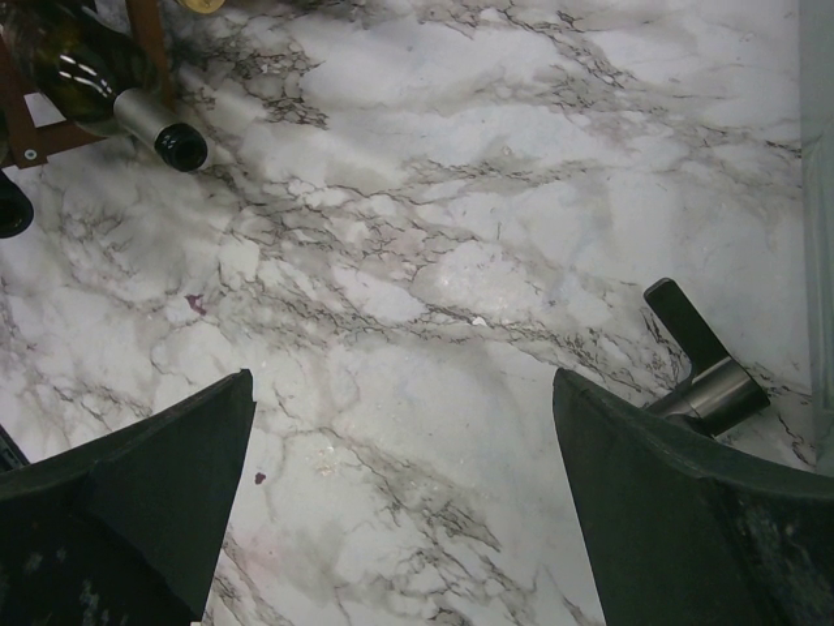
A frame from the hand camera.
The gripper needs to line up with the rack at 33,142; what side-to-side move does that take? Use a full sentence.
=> The lateral shift required before the jaws line up with the rack at 33,142 is 28.3 centimetres left.
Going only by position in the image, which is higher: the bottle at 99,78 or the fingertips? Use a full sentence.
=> In the image, the bottle at 99,78 appears higher than the fingertips.
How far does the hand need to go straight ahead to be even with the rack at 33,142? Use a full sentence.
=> For the fingertips to be even with the rack at 33,142, the arm must advance 26.3 centimetres.
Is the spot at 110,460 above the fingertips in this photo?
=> No.
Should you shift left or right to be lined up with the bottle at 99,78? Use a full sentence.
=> In the photo, the bottle at 99,78 is found to the left of the gripper.
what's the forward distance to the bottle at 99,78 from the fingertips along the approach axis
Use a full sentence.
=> The forward offset of the bottle at 99,78 from the gripper's fingertips along the approach axis is 26.1 centimetres.
